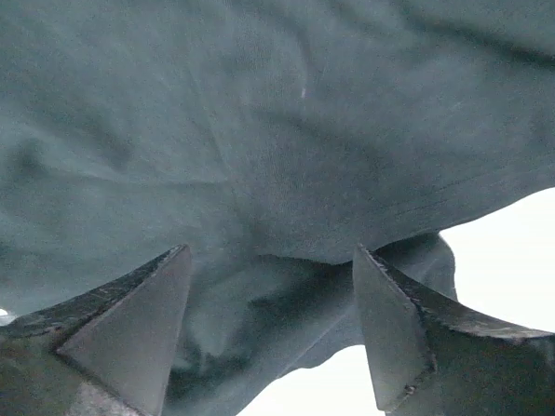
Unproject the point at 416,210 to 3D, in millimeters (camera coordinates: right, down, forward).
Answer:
(72, 1, 187)

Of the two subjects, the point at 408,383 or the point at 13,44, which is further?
the point at 13,44

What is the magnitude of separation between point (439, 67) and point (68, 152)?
178mm

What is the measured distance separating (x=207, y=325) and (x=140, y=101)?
0.135m

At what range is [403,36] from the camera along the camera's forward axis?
15.4 centimetres

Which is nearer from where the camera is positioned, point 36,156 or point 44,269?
point 36,156

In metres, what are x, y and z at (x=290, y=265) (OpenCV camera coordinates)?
(0.007, 0.032, 0.203)

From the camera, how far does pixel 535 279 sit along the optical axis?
0.203m

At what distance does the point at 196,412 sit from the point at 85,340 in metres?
0.154

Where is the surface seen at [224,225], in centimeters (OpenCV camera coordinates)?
(-2.8, 0.9, 19.5)

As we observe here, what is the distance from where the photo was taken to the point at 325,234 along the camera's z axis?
0.194 metres

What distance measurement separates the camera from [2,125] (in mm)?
176

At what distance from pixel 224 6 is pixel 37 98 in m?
0.097

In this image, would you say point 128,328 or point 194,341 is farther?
point 194,341

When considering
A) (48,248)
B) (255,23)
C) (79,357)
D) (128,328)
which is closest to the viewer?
(79,357)

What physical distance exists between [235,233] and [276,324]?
56mm

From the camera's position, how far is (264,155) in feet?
0.583

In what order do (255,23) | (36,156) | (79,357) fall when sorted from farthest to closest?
1. (36,156)
2. (255,23)
3. (79,357)

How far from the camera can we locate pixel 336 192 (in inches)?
7.26

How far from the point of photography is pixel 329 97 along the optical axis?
0.542 ft

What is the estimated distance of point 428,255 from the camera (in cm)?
19.2

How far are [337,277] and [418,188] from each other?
0.063 meters

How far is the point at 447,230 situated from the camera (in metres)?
0.191
